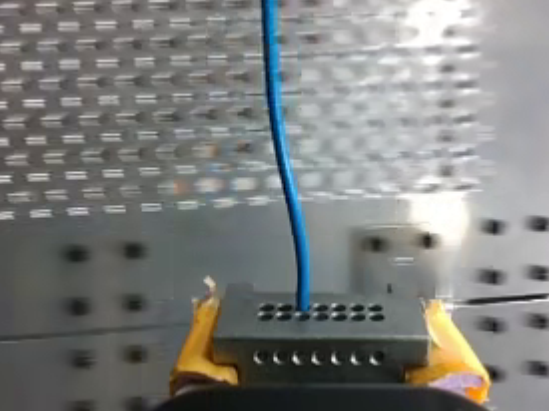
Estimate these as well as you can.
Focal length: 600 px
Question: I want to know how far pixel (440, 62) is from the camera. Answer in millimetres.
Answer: Around 348 millimetres.

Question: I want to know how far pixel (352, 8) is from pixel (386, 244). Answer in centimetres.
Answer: Around 13.5 centimetres.

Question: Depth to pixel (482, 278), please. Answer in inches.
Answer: Around 13.9 inches.

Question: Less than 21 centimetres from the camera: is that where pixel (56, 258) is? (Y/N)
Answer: N.

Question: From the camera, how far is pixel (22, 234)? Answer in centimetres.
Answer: Around 34.3 centimetres.

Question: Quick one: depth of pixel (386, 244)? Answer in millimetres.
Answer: Around 346 millimetres.

